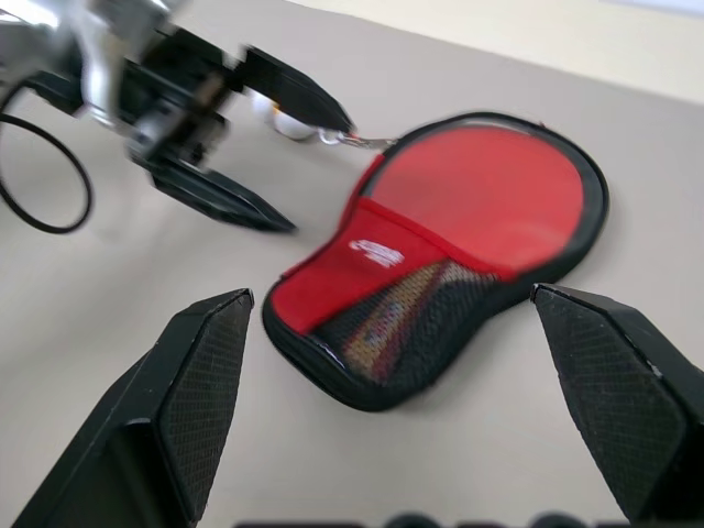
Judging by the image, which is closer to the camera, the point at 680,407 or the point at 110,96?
the point at 680,407

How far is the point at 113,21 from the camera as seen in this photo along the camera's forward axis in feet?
0.59

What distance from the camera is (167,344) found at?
0.237 ft

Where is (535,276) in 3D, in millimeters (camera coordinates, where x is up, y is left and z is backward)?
(-8, -124, -283)

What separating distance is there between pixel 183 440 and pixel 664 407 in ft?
0.23

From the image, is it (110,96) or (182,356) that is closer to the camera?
(182,356)

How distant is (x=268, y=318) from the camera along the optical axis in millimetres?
272

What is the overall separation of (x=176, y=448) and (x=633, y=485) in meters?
0.07

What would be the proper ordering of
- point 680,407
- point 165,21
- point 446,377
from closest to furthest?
point 680,407, point 165,21, point 446,377

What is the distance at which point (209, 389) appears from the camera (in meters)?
0.08

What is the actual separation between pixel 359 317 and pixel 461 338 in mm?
63

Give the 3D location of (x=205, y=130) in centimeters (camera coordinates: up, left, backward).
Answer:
(7.1, 7.5, -22.7)

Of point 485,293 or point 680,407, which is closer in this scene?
point 680,407

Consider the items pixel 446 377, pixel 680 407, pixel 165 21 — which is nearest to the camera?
pixel 680 407

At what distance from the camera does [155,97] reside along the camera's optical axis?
20.5cm

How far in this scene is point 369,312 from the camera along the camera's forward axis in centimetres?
26.8

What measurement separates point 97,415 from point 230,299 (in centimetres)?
3.6

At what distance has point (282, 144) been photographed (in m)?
0.38

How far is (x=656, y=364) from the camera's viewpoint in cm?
6.5

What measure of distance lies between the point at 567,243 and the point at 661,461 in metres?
0.26

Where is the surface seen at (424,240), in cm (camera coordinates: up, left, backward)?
(1.7, -5.3, -30.0)

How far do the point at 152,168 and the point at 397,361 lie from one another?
166 mm

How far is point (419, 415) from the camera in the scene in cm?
24.4
